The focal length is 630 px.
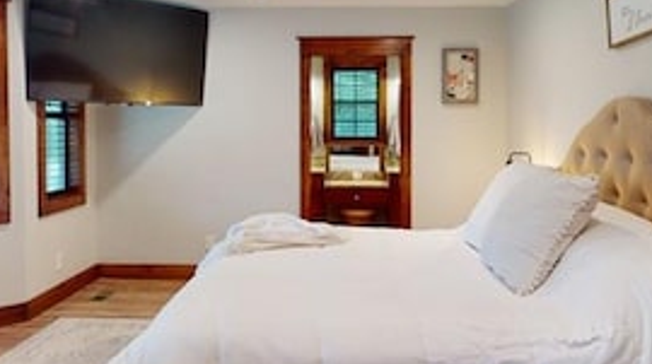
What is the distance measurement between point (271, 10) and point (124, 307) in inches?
104

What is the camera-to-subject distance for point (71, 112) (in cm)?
504

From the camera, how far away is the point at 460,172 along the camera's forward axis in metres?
5.35

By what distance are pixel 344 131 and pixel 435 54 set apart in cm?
288

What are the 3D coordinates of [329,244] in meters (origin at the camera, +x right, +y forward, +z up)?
(0.02, 3.18, -0.31)

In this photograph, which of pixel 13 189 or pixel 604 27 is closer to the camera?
pixel 604 27

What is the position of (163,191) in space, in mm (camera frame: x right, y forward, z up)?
(-1413, 5437, -69)

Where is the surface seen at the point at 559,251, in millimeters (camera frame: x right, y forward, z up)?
(863, 2363, -252)

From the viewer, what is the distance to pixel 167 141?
5.39m

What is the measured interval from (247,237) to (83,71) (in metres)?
2.26

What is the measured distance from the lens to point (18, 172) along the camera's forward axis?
422 cm

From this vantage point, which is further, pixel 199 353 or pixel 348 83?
pixel 348 83

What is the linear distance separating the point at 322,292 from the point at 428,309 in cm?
40

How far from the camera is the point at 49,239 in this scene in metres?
4.64

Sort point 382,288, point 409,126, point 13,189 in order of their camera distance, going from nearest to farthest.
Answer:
point 382,288, point 13,189, point 409,126

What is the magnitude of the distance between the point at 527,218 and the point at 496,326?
2.18 feet

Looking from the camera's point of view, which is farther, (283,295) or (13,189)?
(13,189)

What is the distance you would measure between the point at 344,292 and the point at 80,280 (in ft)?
11.6

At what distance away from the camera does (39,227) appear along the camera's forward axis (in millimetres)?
4495

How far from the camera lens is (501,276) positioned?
8.17 ft

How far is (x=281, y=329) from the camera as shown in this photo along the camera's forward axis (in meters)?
1.99

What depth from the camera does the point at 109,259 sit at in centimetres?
550

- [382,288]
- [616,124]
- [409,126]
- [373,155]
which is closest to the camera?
[382,288]
